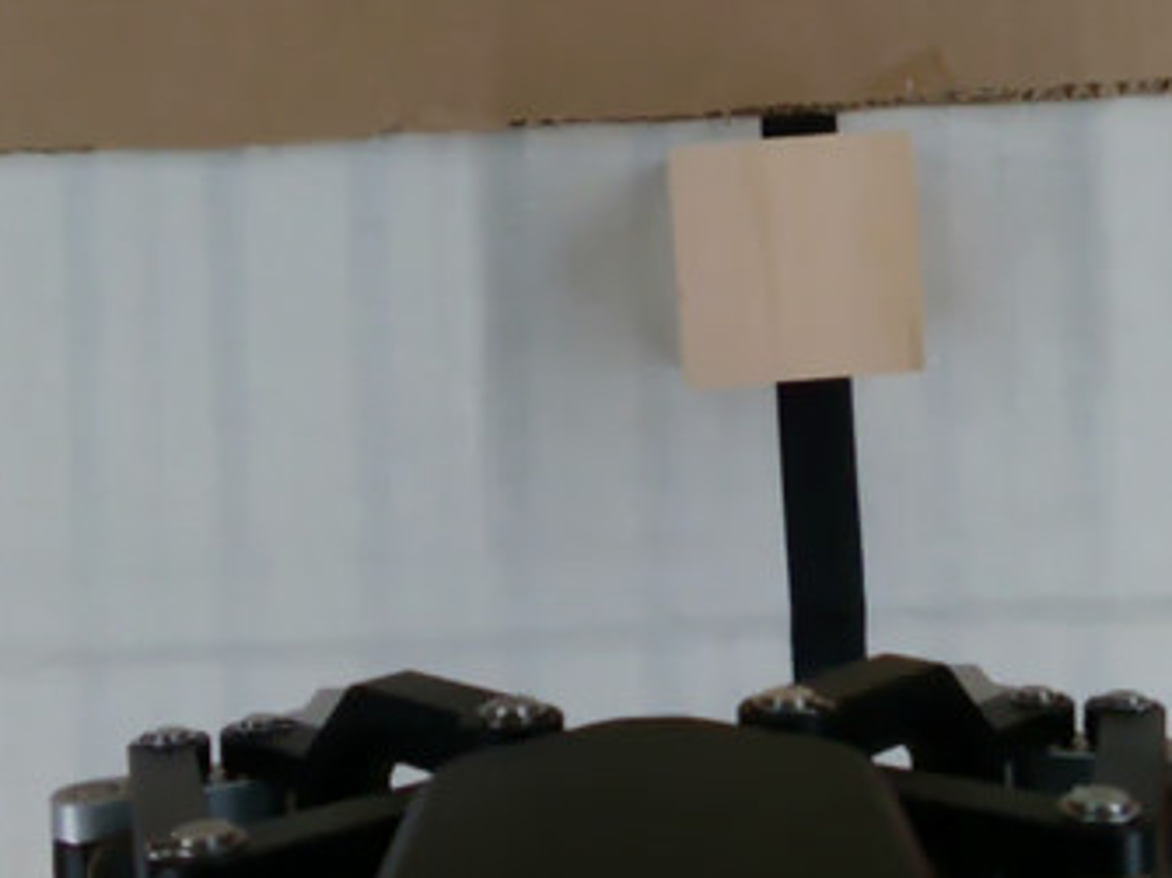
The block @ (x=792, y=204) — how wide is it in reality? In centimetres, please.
I'd say 5.9 centimetres.
